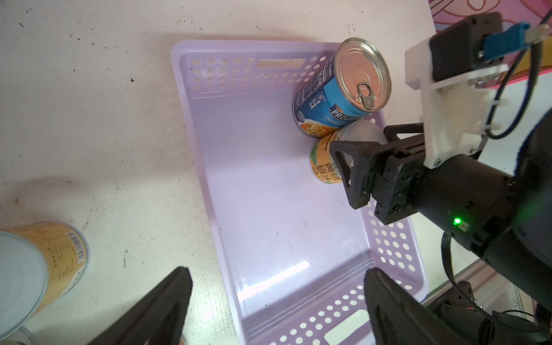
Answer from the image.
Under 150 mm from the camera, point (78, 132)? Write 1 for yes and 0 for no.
0
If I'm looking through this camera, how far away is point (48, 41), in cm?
Approximately 20.9 cm.
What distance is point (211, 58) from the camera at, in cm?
Approximately 19.5 cm.
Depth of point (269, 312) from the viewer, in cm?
Approximately 26.0 cm.
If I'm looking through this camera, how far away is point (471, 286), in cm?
Approximately 42.4 cm.
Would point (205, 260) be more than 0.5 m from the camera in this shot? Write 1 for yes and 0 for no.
0
